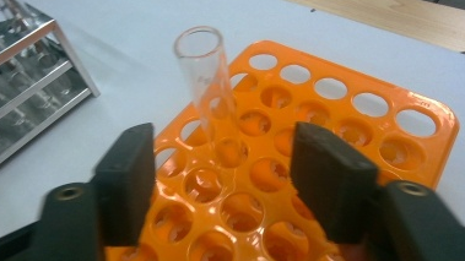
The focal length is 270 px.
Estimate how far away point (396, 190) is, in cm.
6.6
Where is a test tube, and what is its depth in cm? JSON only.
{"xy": [198, 44], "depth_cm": 8.3}
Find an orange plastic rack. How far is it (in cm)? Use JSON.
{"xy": [232, 239], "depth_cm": 11.4}
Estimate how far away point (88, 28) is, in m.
0.298
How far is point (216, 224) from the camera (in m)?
0.118
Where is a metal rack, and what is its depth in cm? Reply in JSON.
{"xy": [68, 68], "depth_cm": 20.6}
